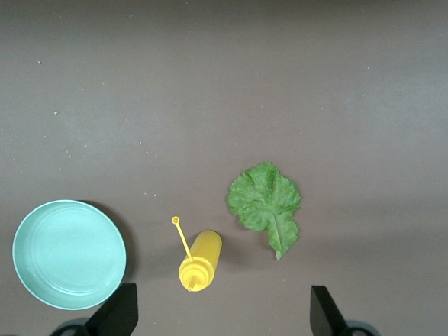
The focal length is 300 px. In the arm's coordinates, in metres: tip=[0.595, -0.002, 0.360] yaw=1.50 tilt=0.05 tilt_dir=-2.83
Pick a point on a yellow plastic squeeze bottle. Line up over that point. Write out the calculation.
Yellow plastic squeeze bottle: at (199, 265)
Where the gripper would land: (242, 204)
Offset right in the picture ≈ -0.053 m
Offset up in the picture ≈ -0.061 m
Picture right, in the arm's axes = (cos(yaw), sin(yaw)) = (cos(1.50), sin(1.50)) = (0.071, 0.997)
Picture up, in the arm's axes = (-sin(yaw), cos(yaw)) = (-0.997, 0.071)
Move = offset right × picture right + offset up × picture up = -0.053 × (0.071, 0.997) + (-0.061) × (-0.997, 0.071) = (0.057, -0.057) m
New position = tip + move = (0.595, -0.002) + (0.057, -0.057) = (0.652, -0.059) m
Distance to move = √(0.057² + (-0.057)²) = 0.081 m
Lined up already (within 0.02 m)? 0.081 ≥ 0.02, so no
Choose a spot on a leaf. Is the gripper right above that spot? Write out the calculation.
Leaf: at (263, 198)
Where the gripper would land: (242, 204)
Offset right in the picture ≈ 0.038 m
Offset up in the picture ≈ 0.011 m
Picture right, in the arm's axes = (cos(yaw), sin(yaw)) = (cos(1.50), sin(1.50)) = (0.071, 0.997)
Picture up, in the arm's axes = (-sin(yaw), cos(yaw)) = (-0.997, 0.071)
Move = offset right × picture right + offset up × picture up = 0.038 × (0.071, 0.997) + 0.011 × (-0.997, 0.071) = (-0.008, 0.039) m
New position = tip + move = (0.595, -0.002) + (-0.008, 0.039) = (0.587, 0.037) m
Distance to move = √((-0.008)² + 0.039²) = 0.040 m
Lined up (within 0.02 m)? 0.040 ≥ 0.02, so no
